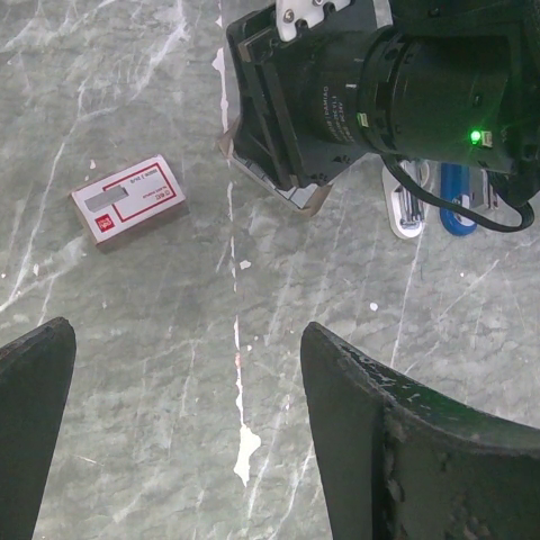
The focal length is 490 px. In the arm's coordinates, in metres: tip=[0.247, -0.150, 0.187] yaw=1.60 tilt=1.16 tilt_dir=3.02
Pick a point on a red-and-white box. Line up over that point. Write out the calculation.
Red-and-white box: at (132, 196)
Where the gripper would land: (107, 362)
Error right in the picture ~ 0.008 m
Error up in the picture ~ 0.108 m
Picture right, in the arm's axes = (cos(yaw), sin(yaw)) = (cos(1.60), sin(1.60)) = (-0.029, 1.000)
Picture up, in the arm's axes = (-sin(yaw), cos(yaw)) = (-1.000, -0.029)
Move = error right * picture right + error up * picture up = 0.008 * (-0.029, 1.000) + 0.108 * (-1.000, -0.029) = (-0.108, 0.005) m
New position = tip + move = (0.247, -0.150) + (-0.108, 0.005) = (0.139, -0.145) m
Length of the move = sqrt((-0.108)**2 + 0.005**2) = 0.108 m
Already lined up (within 0.02 m)? 0.108 >= 0.02, so no
